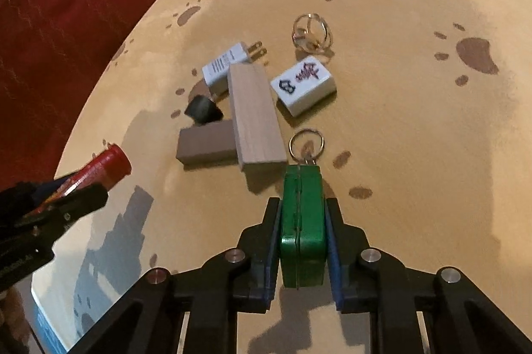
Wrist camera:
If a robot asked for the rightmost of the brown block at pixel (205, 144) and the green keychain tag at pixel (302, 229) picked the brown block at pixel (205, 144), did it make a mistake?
yes
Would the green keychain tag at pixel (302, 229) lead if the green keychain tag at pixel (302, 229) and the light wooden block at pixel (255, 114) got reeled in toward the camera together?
yes
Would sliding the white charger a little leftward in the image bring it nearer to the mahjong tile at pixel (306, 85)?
no
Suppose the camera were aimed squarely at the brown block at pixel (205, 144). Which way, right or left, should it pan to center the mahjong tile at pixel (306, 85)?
right
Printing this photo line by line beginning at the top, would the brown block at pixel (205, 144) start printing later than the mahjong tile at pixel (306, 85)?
yes
